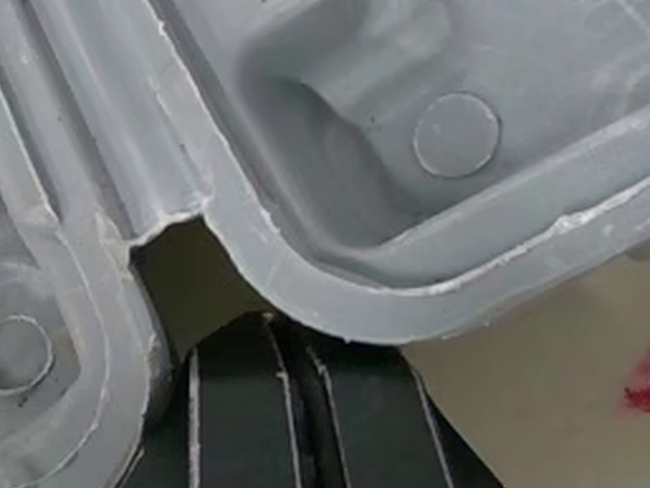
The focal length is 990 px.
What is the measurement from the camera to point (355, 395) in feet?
0.26

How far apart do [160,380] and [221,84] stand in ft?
0.09

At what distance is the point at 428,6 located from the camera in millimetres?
99

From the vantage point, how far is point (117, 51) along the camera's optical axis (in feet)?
0.28

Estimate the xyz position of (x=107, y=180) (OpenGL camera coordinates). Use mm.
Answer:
(-18, 5, -82)

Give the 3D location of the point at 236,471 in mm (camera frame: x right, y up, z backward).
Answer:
(-6, -16, -69)

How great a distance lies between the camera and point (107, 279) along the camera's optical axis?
3.06 inches

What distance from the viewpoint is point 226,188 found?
8.0cm

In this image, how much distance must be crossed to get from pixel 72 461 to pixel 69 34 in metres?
0.04

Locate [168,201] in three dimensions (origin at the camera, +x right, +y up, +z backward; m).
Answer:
(-0.013, 0.003, -0.081)

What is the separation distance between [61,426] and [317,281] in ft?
0.07

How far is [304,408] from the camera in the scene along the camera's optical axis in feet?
0.27

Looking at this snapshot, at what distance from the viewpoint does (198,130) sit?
8.2cm

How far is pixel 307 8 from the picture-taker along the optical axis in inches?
3.52

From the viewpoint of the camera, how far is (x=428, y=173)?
96 millimetres

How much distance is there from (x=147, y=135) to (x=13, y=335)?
0.102 feet
